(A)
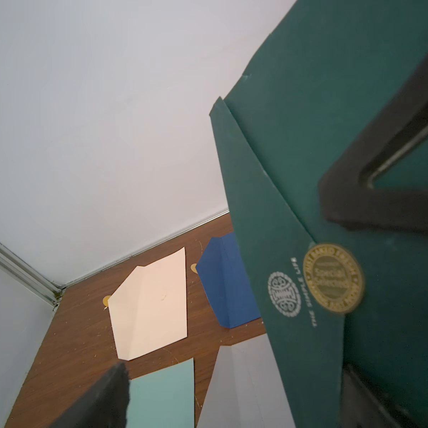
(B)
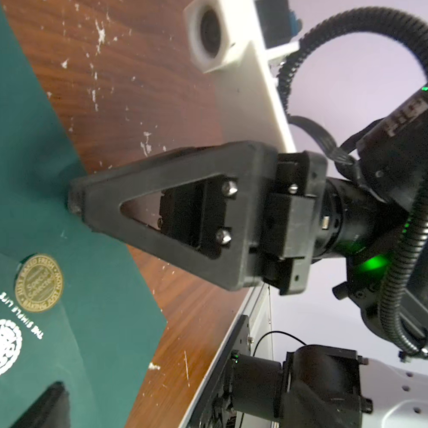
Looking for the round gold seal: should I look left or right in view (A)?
right

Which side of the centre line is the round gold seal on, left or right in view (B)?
left

